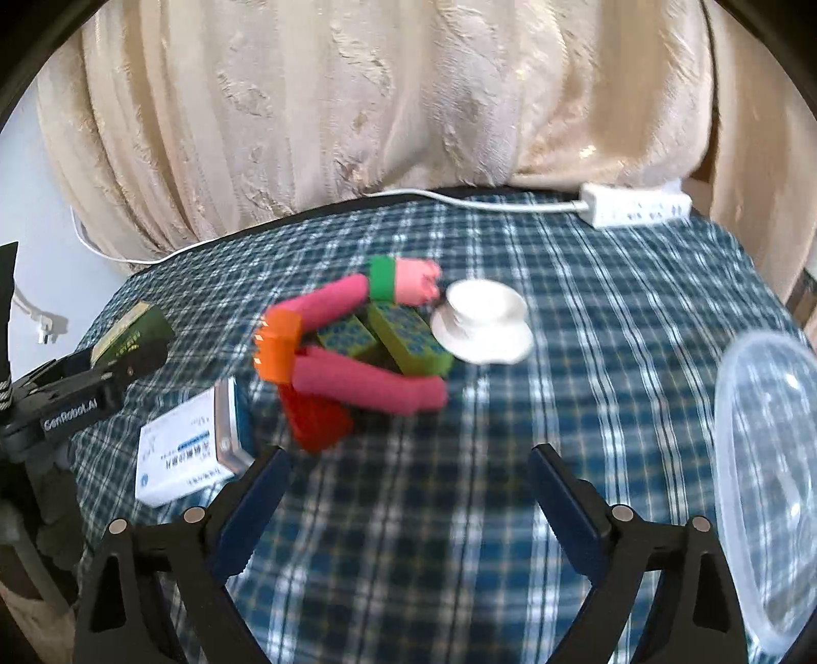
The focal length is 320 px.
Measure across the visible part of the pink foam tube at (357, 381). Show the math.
True size: about 7.9 cm
Edges: (294, 366), (446, 403)
Apparent size = sqrt((446 - 294)^2 + (403 - 366)^2) = 156 px
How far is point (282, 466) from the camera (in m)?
0.10
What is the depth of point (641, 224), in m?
0.28
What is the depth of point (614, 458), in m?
0.13
